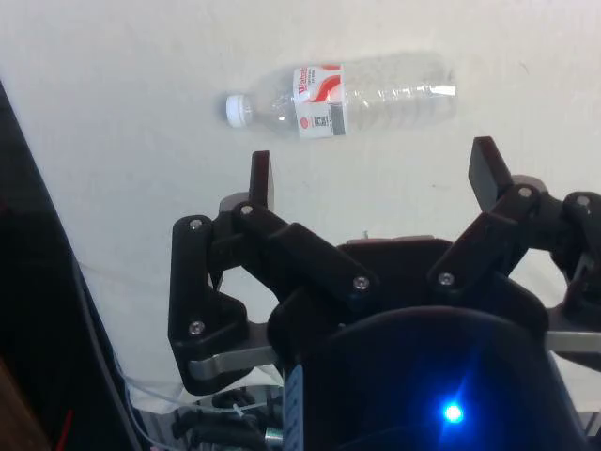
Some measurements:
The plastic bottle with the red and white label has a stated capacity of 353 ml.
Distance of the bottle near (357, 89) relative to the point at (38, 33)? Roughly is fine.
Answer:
312 mm.
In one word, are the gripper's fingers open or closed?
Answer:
Open
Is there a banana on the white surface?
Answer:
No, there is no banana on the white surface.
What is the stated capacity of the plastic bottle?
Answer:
353 ml
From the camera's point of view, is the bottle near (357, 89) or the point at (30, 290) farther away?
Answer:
The point at (30, 290).
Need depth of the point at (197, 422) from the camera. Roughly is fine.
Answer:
964 mm.
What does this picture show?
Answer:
A black robot gripper with a glowing blue light is open in front of a clear plastic bottle lying on a white surface.
